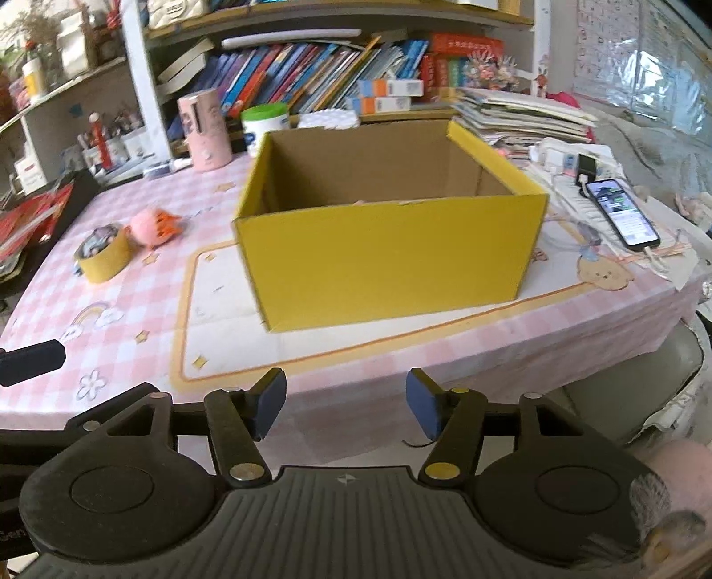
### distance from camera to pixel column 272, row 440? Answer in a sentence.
Along the camera's viewing axis, pixel column 272, row 440 is 0.273 metres out.

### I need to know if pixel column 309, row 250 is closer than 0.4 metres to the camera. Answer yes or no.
yes

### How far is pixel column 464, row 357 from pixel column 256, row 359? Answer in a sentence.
From pixel column 464, row 357 to pixel column 256, row 359 it is 0.175 metres.

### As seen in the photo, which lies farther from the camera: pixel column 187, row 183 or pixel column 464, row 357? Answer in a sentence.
Given pixel column 187, row 183 and pixel column 464, row 357, the farther one from the lens is pixel column 187, row 183.

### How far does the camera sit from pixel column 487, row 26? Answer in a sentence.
Pixel column 487, row 26 appears at a camera distance of 0.702 metres.

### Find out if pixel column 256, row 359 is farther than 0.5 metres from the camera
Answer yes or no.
no

